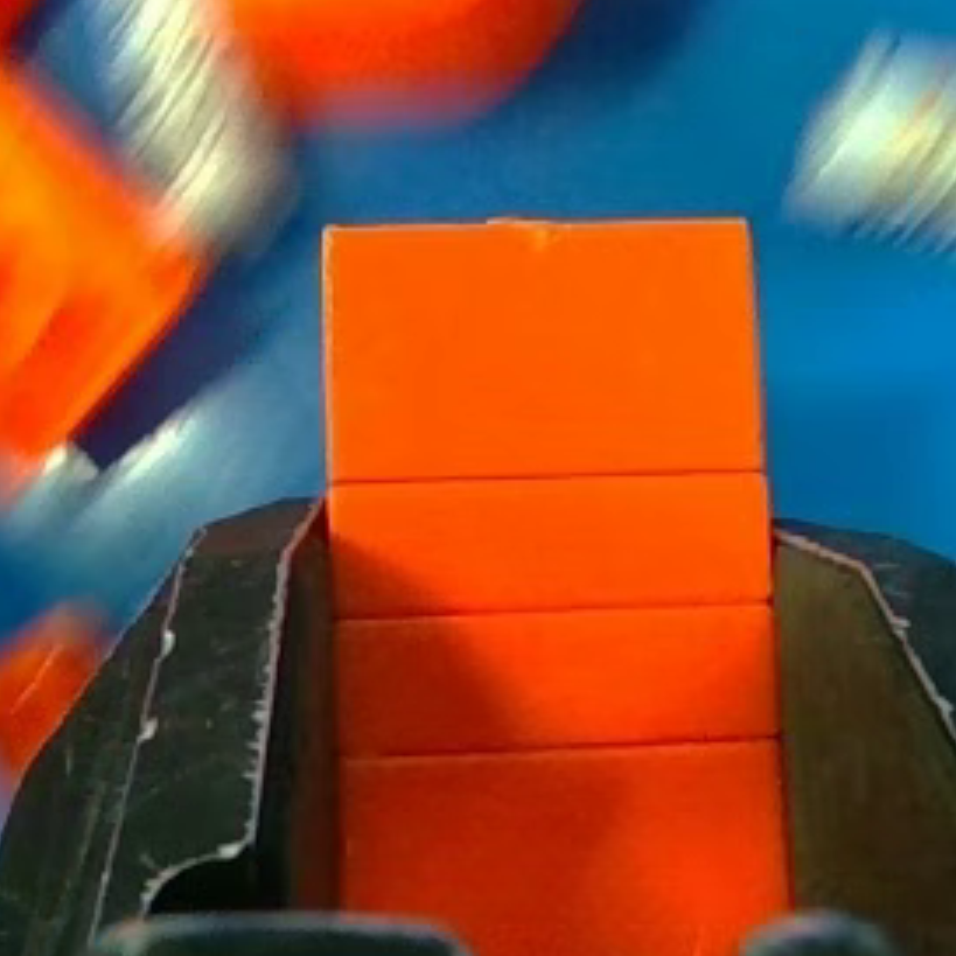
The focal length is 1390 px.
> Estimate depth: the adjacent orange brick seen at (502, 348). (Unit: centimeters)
10.5
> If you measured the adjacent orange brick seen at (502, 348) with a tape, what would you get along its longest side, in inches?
1.3
